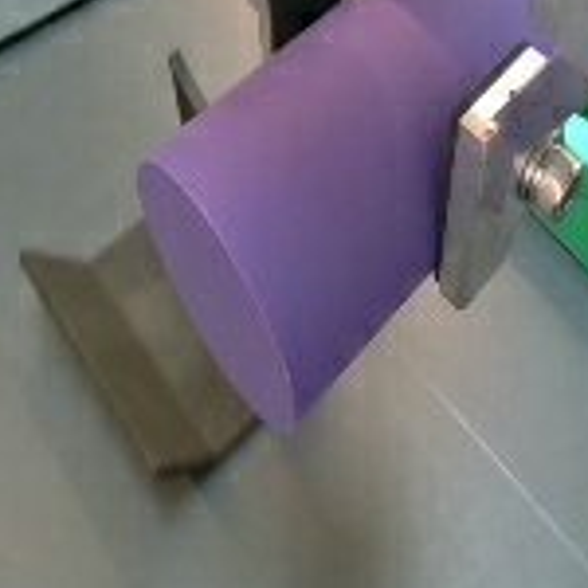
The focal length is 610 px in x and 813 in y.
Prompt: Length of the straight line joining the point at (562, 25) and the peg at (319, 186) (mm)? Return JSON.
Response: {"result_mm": 48}

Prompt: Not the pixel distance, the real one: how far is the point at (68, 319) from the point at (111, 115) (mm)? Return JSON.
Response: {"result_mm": 148}

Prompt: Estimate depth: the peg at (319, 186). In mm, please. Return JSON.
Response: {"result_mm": 117}

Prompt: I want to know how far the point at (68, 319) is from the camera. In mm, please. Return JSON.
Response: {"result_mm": 297}

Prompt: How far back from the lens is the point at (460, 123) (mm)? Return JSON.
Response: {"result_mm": 111}

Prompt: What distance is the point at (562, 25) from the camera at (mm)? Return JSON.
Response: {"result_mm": 102}

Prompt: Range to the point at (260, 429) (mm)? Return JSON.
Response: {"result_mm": 305}

